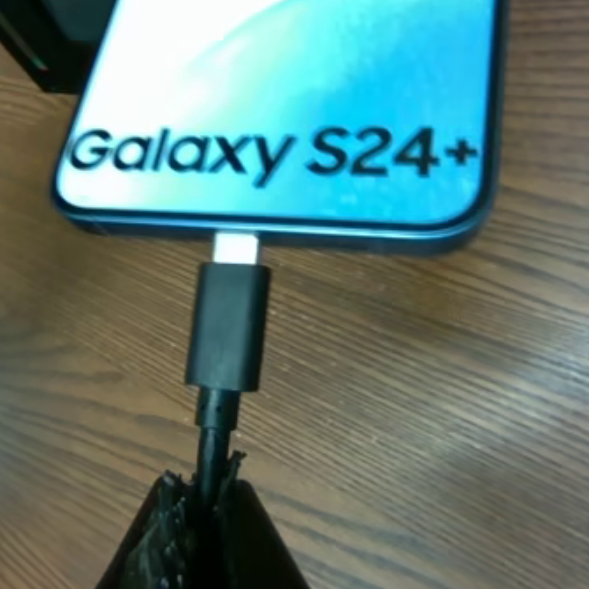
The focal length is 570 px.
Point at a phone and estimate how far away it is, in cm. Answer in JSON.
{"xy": [287, 115], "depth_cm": 9.6}
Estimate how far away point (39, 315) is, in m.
0.385
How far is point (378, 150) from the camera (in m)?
0.088
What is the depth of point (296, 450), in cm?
27.6
